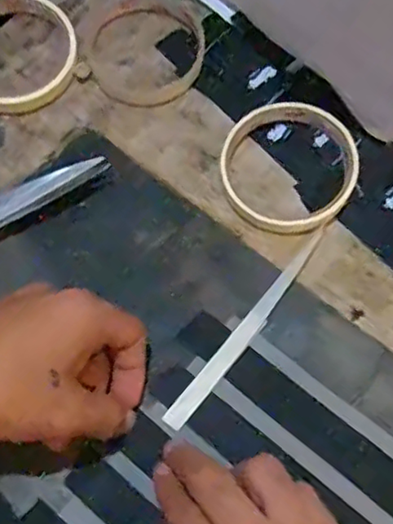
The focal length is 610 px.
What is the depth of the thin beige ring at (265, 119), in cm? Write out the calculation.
Edge pixels: (219, 168), (359, 168)
Physical size ≈ 9.1 cm
Size in the image = 359 − 219 = 140 px
Distance from the camera = focal length × physical size ÷ size in the image = 610 × 9.1 ÷ 140 = 39.6 cm
